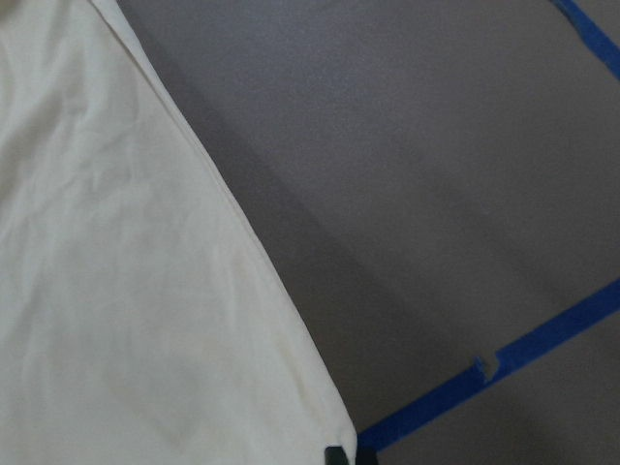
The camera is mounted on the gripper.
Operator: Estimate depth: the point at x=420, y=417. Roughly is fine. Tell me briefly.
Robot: Its depth is about 187 mm.
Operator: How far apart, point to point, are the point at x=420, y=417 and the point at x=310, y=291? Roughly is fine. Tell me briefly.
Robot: Roughly 71 mm in a straight line.
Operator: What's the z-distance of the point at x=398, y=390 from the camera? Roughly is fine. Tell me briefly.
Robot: It's roughly 191 mm from the lens.
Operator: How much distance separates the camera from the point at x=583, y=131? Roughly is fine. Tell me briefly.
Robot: Somewhere near 201 mm.
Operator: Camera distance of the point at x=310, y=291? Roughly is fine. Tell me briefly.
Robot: 208 mm.
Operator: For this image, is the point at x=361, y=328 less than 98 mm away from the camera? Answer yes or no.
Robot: no
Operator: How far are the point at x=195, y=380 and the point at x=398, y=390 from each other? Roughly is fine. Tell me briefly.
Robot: approx 91 mm
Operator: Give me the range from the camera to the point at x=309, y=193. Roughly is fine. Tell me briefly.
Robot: I'd estimate 220 mm.
